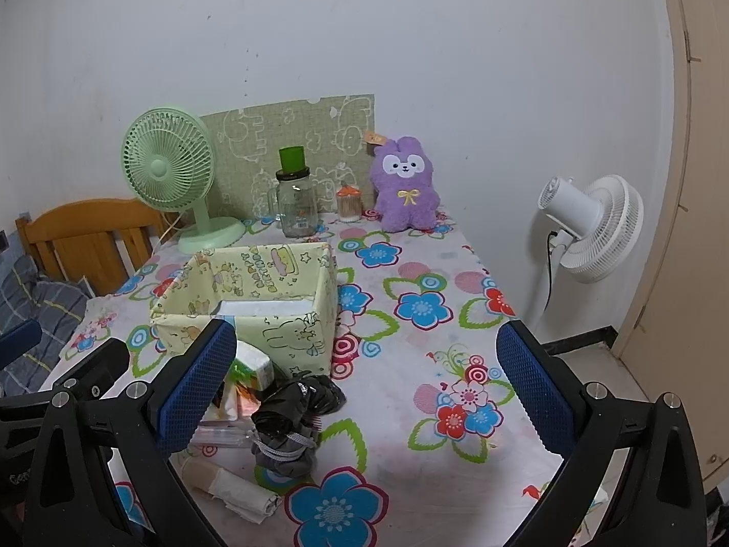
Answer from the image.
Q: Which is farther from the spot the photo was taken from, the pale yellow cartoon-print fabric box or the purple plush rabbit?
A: purple plush rabbit
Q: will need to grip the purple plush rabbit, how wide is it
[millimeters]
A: 121
